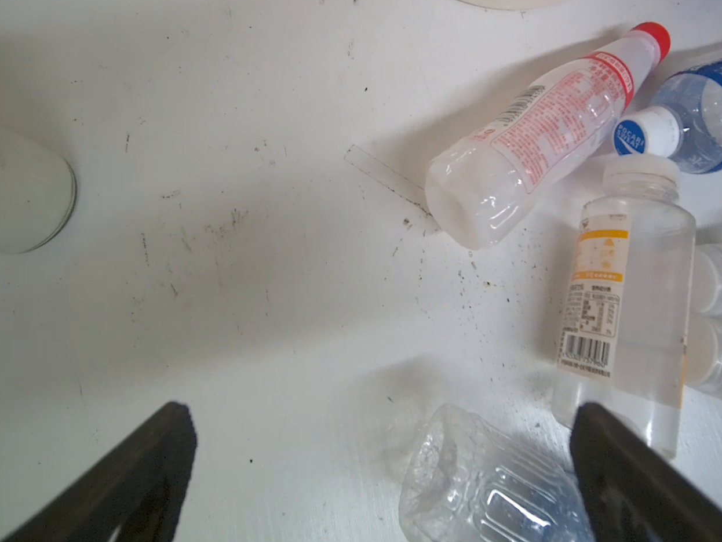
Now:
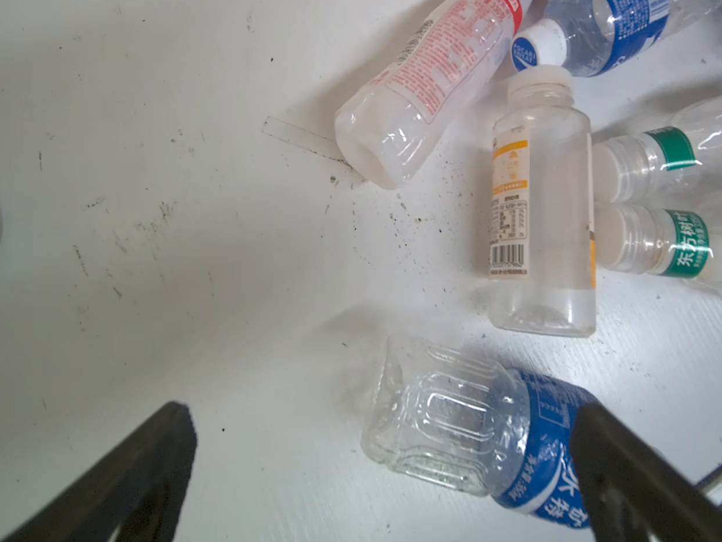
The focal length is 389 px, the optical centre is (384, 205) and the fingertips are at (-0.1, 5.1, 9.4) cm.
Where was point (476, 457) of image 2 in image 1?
out of view
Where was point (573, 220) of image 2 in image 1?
[666, 328]
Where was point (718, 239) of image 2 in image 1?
out of view
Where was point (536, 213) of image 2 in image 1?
[626, 311]
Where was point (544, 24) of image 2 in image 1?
[657, 112]
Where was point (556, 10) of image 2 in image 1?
[665, 98]
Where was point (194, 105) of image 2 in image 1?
[283, 118]
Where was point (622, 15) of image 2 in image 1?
out of view
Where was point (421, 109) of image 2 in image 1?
[523, 176]
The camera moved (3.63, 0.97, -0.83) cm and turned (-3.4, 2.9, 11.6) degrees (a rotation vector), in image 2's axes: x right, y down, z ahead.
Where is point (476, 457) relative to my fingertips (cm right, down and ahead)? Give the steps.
Same point in image 1: out of view, so can't triangulate
Depth by eye ≈ 18.4 cm
Right of the camera ≈ 4.4 cm
Down from the camera ≈ 11.1 cm
Offset = (right, down, depth) - fingertips = (4.4, 11.1, 18.4) - (-0.1, 5.1, 9.4) = (4.5, 6.0, 9.0) cm
Between the fingers? no
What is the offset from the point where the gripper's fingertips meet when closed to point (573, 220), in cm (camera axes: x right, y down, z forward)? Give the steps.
Same point in image 1: (666, 328)
Lens distortion: small
Corrected for the turn = (666, 328) rotated by (3.4, -2.9, -11.6) degrees = (649, 245)
Shift in x = 649 - 573 = 76 px
Pixels from centre = 649 - 384 = 265 px
Depth = (focal length · move right - pixels from centre · move ahead) / shift = (389 · 3.63 - 265 · (-0.83)) / 76 = (1412.07 - (-219.95)) / 76 = 1632.02 / 76 = 21.5 cm
Right of the camera = (x - centre x) · depth / focal length = (573 - 384) · 21.5 / 389 = 10.4 cm
Down from the camera = (y - centre y) · depth / focal length = (220 - 205) · 21.5 / 389 = 0.8 cm
Offset = (right, down, depth) - fingertips = (10.4, 0.8, 21.5) - (-0.1, 5.1, 9.4) = (10.5, -4.3, 12.1) cm
Between the fingers? no
